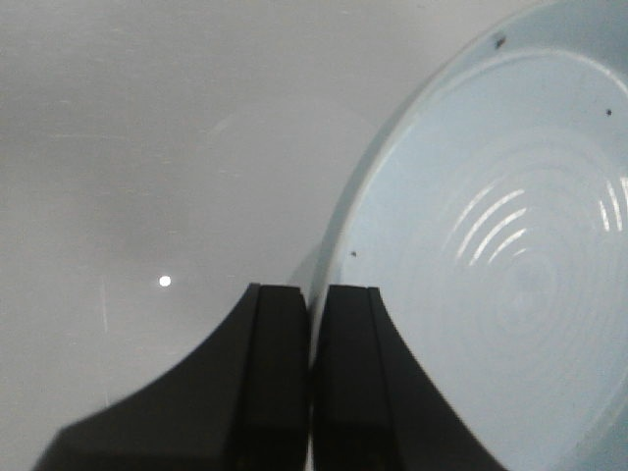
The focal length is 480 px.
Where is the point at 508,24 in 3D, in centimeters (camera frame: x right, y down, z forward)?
(5.3, -5.2, 13.2)

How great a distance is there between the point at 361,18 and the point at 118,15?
112mm

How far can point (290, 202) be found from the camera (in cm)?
23.2

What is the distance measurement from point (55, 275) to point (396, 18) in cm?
19.8

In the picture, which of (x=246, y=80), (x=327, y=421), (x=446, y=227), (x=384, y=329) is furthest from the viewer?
(x=246, y=80)

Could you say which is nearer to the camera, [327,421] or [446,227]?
[327,421]

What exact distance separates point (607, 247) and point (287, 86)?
14.7cm

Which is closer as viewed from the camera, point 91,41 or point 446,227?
point 446,227

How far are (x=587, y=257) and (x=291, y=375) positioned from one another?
0.422 feet

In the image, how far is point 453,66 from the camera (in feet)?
0.439

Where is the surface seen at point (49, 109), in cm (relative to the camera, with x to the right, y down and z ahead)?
(-10.2, -4.0, 18.7)

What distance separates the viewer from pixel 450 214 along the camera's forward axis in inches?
5.61

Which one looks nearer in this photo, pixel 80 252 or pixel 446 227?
pixel 446 227

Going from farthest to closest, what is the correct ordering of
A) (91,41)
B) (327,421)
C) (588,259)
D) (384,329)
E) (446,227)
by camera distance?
1. (91,41)
2. (588,259)
3. (446,227)
4. (384,329)
5. (327,421)

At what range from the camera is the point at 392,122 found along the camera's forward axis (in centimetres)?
25.1

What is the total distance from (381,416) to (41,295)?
16.9 cm

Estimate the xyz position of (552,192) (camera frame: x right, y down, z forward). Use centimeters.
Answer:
(7.6, -0.7, 15.5)

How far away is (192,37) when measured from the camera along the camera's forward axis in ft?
0.678

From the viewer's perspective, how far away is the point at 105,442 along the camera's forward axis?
62mm

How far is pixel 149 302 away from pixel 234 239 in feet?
0.148

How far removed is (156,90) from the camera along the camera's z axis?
0.203 meters

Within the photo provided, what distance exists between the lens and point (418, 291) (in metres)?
0.142

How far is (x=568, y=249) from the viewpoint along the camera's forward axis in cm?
16.1
